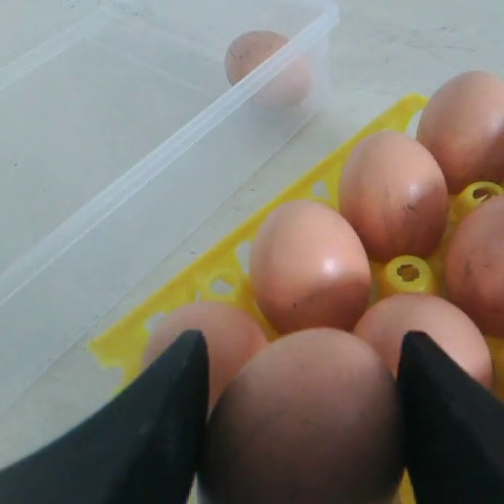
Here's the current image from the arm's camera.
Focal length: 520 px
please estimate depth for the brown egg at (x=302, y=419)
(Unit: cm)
about 9.2 centimetres

